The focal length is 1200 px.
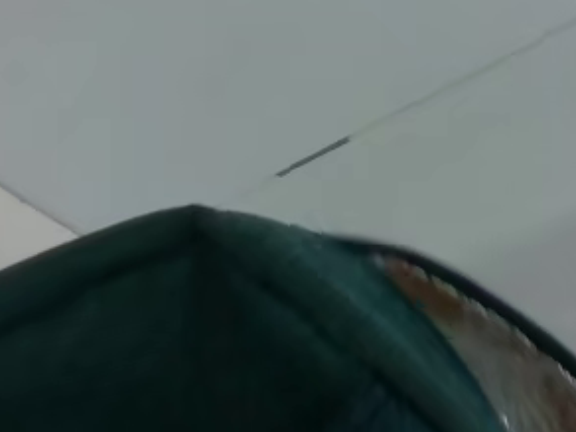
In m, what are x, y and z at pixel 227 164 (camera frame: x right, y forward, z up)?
(-0.030, 0.605, 0.026)

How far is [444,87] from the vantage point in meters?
0.606

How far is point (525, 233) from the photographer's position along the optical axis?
83.7cm

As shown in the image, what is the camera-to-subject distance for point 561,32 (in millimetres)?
595

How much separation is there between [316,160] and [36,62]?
0.650 ft

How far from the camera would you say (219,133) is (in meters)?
0.573

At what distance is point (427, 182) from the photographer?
0.705 m

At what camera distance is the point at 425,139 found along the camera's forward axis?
65.1 centimetres

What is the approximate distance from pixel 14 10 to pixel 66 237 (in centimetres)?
18.1

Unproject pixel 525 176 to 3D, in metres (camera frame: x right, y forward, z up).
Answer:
(0.147, 0.746, 0.025)

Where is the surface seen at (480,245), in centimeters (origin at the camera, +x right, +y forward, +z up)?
(13.2, 82.8, -2.0)

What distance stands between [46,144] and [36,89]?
0.045 metres

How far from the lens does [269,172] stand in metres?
0.626

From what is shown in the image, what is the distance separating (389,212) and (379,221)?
1.1cm

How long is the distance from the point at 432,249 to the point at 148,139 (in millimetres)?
304

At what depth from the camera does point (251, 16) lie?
493 millimetres

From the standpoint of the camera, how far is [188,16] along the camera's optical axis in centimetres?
48.0
